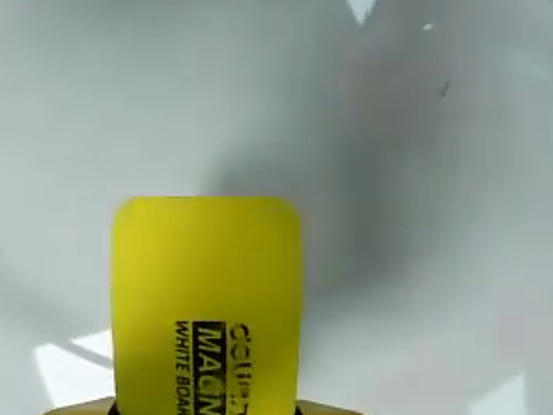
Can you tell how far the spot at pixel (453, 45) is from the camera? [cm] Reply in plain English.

From the viewpoint of this photo, the spot at pixel (453, 45) is 23.6 cm away.

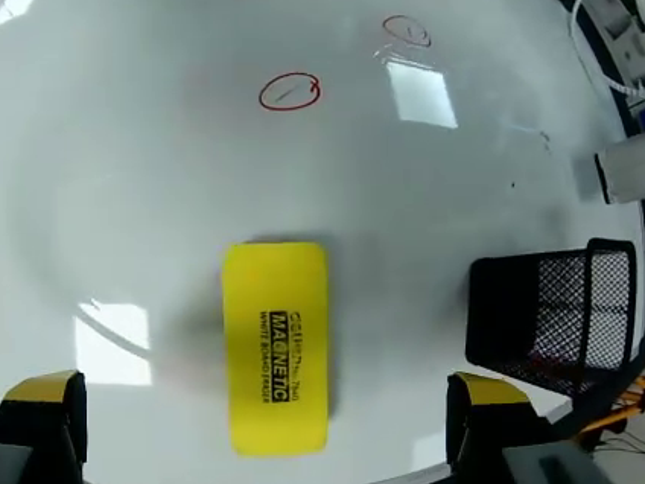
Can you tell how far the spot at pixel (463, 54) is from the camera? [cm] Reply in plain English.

From the viewpoint of this photo, the spot at pixel (463, 54) is 22.7 cm away.

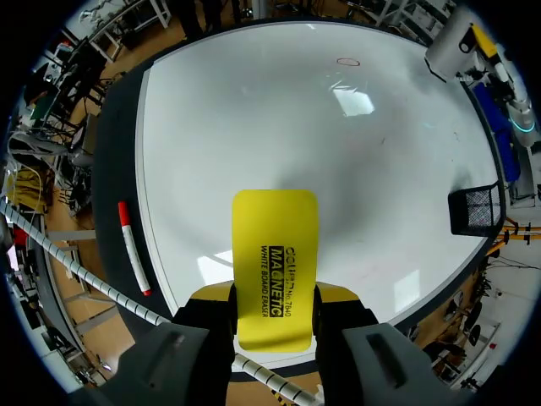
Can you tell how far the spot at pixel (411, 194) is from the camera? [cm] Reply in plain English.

From the viewpoint of this photo, the spot at pixel (411, 194) is 19.6 cm away.

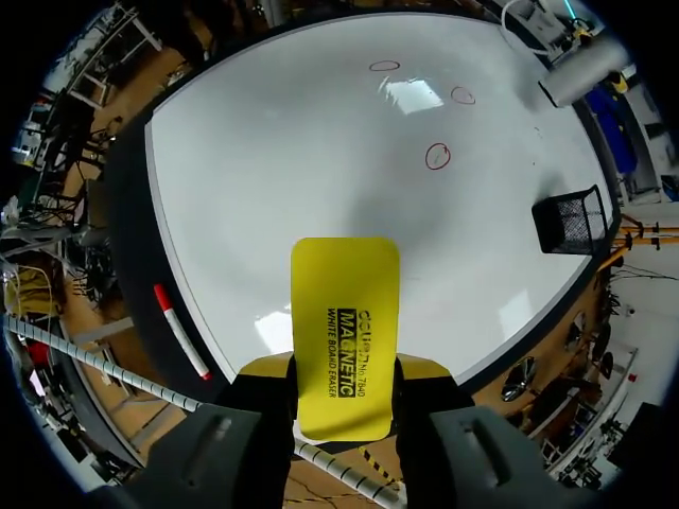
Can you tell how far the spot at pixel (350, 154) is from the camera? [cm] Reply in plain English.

From the viewpoint of this photo, the spot at pixel (350, 154) is 22.2 cm away.

